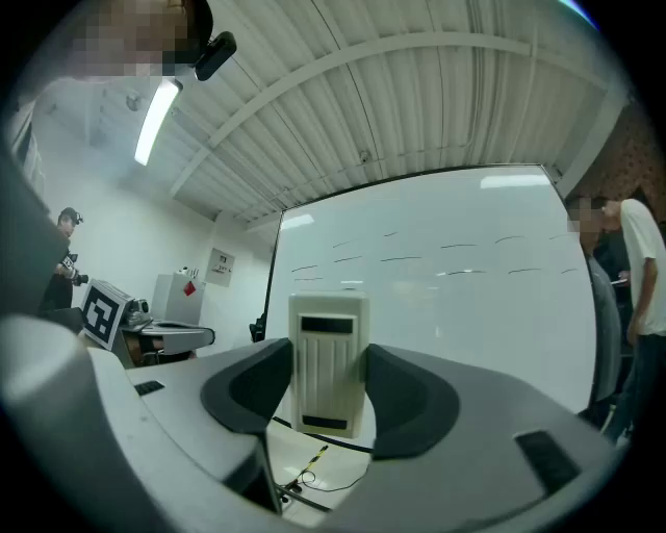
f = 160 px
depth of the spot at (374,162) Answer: Roughly 62.8in from the viewpoint.
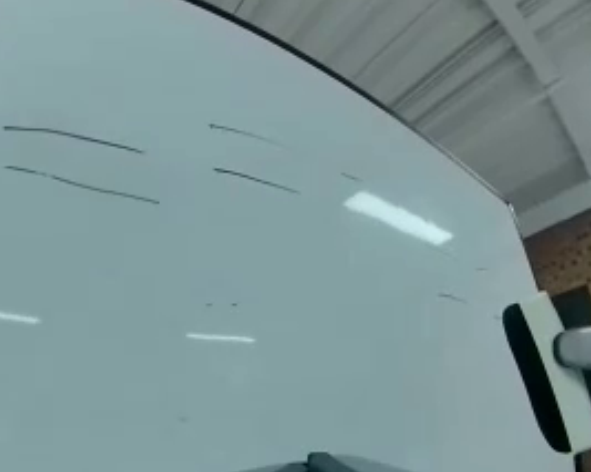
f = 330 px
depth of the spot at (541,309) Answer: Roughly 7.7in from the viewpoint.
